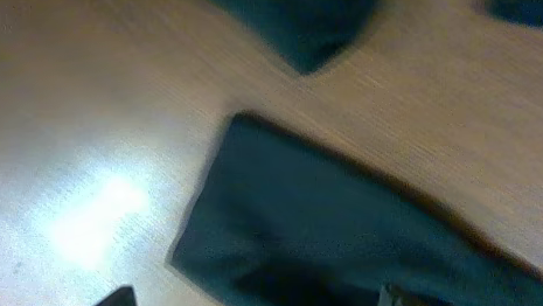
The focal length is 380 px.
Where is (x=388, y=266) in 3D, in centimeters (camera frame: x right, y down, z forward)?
(6.8, 6.7, 22.1)

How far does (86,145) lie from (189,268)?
12.5cm

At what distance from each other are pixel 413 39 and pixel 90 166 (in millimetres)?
245

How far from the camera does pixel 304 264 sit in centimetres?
23.9

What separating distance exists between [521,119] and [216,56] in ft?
0.581

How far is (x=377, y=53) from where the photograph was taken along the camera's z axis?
215 millimetres

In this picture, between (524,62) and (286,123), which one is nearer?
(524,62)

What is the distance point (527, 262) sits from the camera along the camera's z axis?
7.78 inches

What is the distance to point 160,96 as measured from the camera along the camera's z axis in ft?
0.872

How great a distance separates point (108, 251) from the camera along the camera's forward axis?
11.54 inches

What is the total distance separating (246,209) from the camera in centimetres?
24.9

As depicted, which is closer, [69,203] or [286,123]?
[286,123]

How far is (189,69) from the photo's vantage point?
0.842 feet

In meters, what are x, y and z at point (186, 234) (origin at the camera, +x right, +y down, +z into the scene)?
(-0.061, 0.058, 0.267)

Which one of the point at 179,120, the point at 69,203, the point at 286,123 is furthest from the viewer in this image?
the point at 69,203

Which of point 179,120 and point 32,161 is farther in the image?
point 32,161

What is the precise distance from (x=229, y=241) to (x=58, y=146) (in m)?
0.165

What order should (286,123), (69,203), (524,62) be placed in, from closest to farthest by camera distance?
(524,62) → (286,123) → (69,203)

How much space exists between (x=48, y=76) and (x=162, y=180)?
0.435 feet

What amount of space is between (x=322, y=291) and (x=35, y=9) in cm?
30.4

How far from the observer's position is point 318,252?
235mm

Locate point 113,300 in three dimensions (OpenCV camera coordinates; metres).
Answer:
(-0.036, 0.034, 0.085)

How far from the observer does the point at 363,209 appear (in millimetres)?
224
